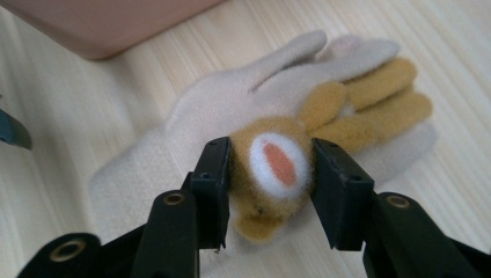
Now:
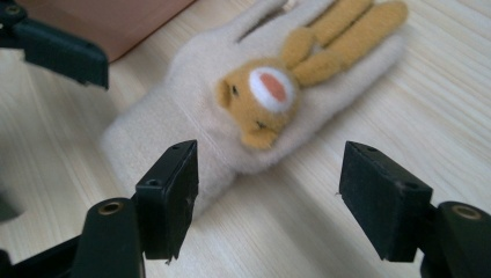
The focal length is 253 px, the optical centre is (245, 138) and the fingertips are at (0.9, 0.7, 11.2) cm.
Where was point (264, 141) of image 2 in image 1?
[261, 234]
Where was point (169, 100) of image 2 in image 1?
[167, 155]
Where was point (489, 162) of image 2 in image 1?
out of view
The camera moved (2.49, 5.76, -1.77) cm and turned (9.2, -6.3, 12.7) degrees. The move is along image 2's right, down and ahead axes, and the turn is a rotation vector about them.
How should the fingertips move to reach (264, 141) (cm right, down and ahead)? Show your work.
Same point in image 1: (261, 234)
Lens distortion: small
Without the rotation = (261, 234) rotated by (-9.2, 6.3, -12.7) degrees = (319, 276)
Parallax in y = 276 - 141 = 135 px
Pixels from centre = 276 - 138 = 138 px
Depth = (focal length · move down - pixels from centre · move ahead) / parallax = (253 · 5.76 - 138 · (-1.77)) / 135 = (1457.28 - (-244.26)) / 135 = 1701.54 / 135 = 12.6 cm
Right of the camera = (x - centre x) · depth / focal length = (264 - 245) · 12.6 / 253 = 0.9 cm
Down from the camera = (y - centre y) · depth / focal length = (141 - 138) · 12.6 / 253 = 0.1 cm
Offset = (right, down, depth) - fingertips = (0.9, 0.1, 12.6) - (0.9, 0.7, 11.2) = (0.0, -0.6, 1.4) cm
Between the fingers? maybe
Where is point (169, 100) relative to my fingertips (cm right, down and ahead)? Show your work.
Same point in image 1: (167, 155)
Lens distortion: small
Without the rotation = (167, 155) rotated by (-9.2, 6.3, -12.7) degrees = (205, 209)
Parallax in y = 209 - 100 = 109 px
Pixels from centre = 209 - 138 = 71 px
Depth = (focal length · move down - pixels from centre · move ahead) / parallax = (253 · 5.76 - 71 · (-1.77)) / 109 = (1457.28 - (-125.67)) / 109 = 1582.95 / 109 = 14.5 cm
Right of the camera = (x - centre x) · depth / focal length = (169 - 245) · 14.5 / 253 = -4.4 cm
Down from the camera = (y - centre y) · depth / focal length = (100 - 138) · 14.5 / 253 = -2.2 cm
Offset = (right, down, depth) - fingertips = (-4.4, -2.2, 14.5) - (0.9, 0.7, 11.2) = (-5.3, -2.9, 3.3) cm
Between the fingers? no
